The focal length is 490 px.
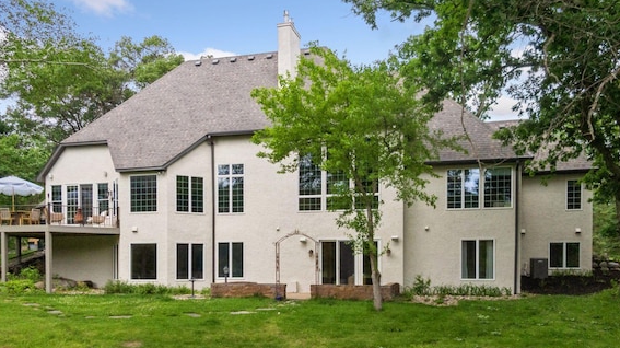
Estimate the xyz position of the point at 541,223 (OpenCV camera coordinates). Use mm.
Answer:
(9680, 2074, 20615)

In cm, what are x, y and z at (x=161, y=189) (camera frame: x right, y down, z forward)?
(-528, 56, 1731)

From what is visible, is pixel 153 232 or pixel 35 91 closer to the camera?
pixel 35 91

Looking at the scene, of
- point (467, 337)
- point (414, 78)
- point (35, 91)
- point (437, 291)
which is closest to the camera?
point (467, 337)

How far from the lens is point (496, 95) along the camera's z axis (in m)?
13.6

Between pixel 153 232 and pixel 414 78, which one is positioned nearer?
pixel 414 78

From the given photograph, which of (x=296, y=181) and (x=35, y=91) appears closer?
(x=35, y=91)

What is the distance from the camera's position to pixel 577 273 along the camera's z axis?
2019cm

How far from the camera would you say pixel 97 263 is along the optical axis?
18.5 m

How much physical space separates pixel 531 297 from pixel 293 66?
11.7 meters

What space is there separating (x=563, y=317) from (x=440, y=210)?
5763mm

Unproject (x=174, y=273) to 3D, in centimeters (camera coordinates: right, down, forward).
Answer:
(-478, 348, 1720)

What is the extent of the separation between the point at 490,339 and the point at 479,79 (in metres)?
6.56

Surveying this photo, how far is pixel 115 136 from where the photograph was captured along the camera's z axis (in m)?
19.0

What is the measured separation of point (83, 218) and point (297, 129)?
10880 mm

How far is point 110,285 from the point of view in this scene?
17.0 metres

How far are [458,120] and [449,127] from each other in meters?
0.52

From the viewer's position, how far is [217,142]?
18.2m

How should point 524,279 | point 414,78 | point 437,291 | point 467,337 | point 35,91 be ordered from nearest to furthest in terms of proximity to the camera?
point 467,337 < point 35,91 < point 414,78 < point 437,291 < point 524,279

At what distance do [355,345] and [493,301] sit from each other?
6.84 metres

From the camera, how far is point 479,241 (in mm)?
16212

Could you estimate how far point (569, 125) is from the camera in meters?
14.0

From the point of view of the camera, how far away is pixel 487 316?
11487 millimetres
